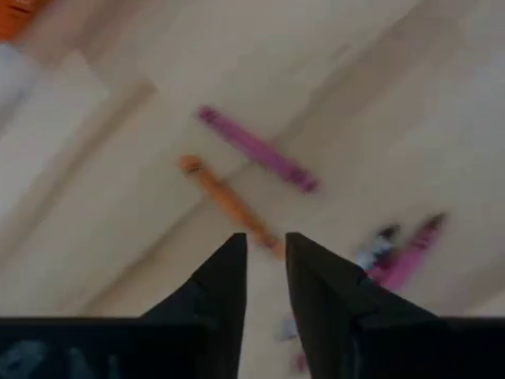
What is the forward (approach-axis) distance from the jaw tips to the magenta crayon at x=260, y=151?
About 9.2 centimeters.
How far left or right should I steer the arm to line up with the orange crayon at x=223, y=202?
2.0 centimeters left.
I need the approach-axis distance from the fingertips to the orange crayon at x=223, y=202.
About 9.0 centimeters.
